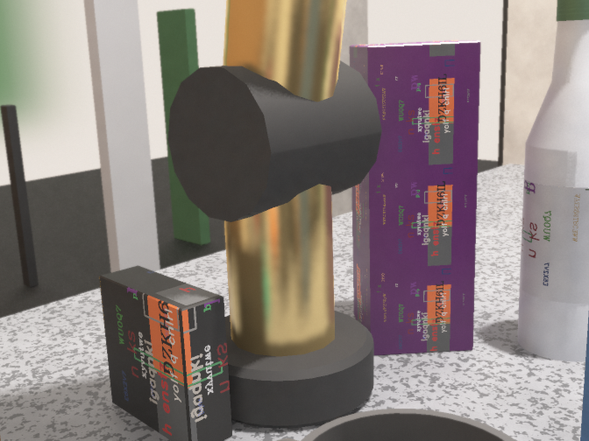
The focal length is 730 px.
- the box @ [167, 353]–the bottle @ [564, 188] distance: 260 millimetres
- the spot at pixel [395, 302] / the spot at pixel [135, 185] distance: 1959 millimetres
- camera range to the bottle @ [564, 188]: 455 millimetres
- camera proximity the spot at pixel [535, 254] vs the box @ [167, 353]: the box @ [167, 353]
